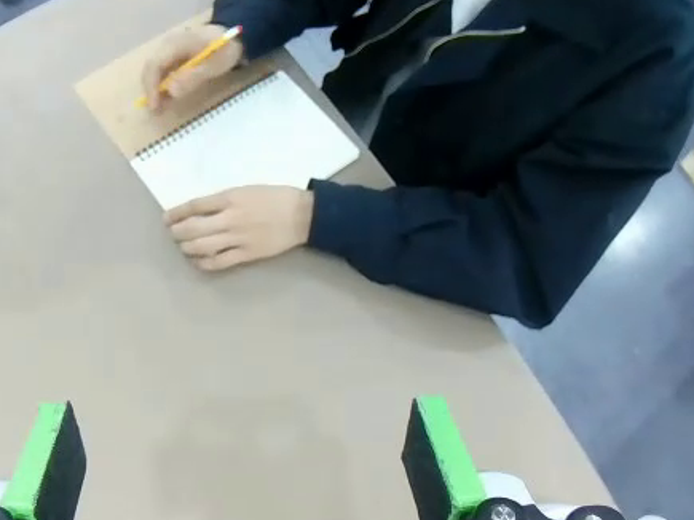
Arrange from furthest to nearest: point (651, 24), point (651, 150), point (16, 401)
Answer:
point (16, 401) → point (651, 150) → point (651, 24)

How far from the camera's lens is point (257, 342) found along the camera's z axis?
54.6 centimetres

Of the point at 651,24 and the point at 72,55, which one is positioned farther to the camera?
the point at 72,55

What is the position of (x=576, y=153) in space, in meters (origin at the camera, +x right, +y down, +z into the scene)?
(0.206, -0.095, 0.488)

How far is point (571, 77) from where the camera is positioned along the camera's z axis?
18.77 inches

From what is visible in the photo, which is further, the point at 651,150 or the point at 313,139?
the point at 313,139

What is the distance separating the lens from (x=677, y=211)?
72.66 inches

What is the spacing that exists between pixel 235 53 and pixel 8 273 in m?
0.329

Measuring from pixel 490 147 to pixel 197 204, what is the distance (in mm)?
300

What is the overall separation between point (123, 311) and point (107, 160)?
0.570ft

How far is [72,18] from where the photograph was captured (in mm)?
650

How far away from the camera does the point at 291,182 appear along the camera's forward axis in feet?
2.000

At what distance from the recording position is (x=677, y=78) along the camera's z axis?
42.0cm

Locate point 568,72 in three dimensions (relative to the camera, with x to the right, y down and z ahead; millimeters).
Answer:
(201, -167, 478)

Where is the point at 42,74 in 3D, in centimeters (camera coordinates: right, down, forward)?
(-36.5, -23.0, 61.3)

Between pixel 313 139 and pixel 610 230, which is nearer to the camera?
pixel 610 230

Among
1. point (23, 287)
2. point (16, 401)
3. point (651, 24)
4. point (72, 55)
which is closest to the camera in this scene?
point (651, 24)

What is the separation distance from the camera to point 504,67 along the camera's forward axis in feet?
1.706

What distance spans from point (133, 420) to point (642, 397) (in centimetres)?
156.0

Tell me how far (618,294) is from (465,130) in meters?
1.329

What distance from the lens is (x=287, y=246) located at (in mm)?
560

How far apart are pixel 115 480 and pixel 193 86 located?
401mm

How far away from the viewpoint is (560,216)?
0.507 m
